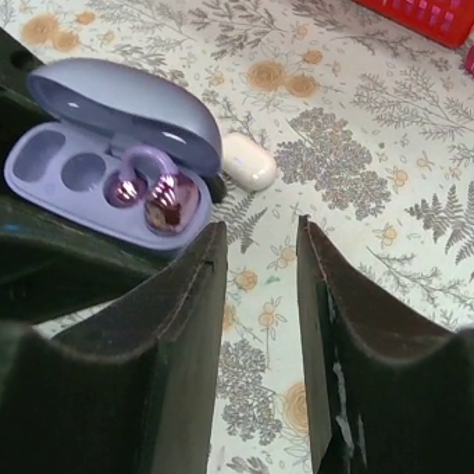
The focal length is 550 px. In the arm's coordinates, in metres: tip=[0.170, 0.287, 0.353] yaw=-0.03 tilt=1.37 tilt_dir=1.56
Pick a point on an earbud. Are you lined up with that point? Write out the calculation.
Earbud: at (174, 196)
Spot straight below the gripper: (304, 383)
Offset right in the picture ≈ -0.023 m
Offset up in the picture ≈ 0.009 m
Picture right, in the arm's axes = (cos(yaw), sin(yaw)) = (cos(-0.03), sin(-0.03)) = (1.000, -0.030)
Picture up, in the arm's axes = (-sin(yaw), cos(yaw)) = (0.030, 1.000)
Move = offset right · picture right + offset up · picture up = -0.023 · (1.000, -0.030) + 0.009 · (0.030, 1.000) = (-0.023, 0.010) m
Goal = tip + move = (0.170, 0.287) + (-0.023, 0.010) = (0.147, 0.297) m
Distance to move = √((-0.023)² + 0.010²) = 0.025 m
Lined up (within 0.02 m)? 0.025 ≥ 0.02, so no
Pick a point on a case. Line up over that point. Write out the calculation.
Case: at (109, 106)
Spot straight below the gripper: (304, 383)
Offset right in the picture ≈ -0.039 m
Offset up in the picture ≈ 0.030 m
Picture right, in the arm's axes = (cos(yaw), sin(yaw)) = (cos(-0.03), sin(-0.03)) = (1.000, -0.030)
Picture up, in the arm's axes = (-sin(yaw), cos(yaw)) = (0.030, 1.000)
Move = offset right · picture right + offset up · picture up = -0.039 · (1.000, -0.030) + 0.030 · (0.030, 1.000) = (-0.038, 0.031) m
Goal = tip + move = (0.170, 0.287) + (-0.038, 0.031) = (0.132, 0.318) m
Distance to move = √((-0.038)² + 0.031²) = 0.049 m
Lined up before the move (within 0.02 m)? 0.049 ≥ 0.02, so no
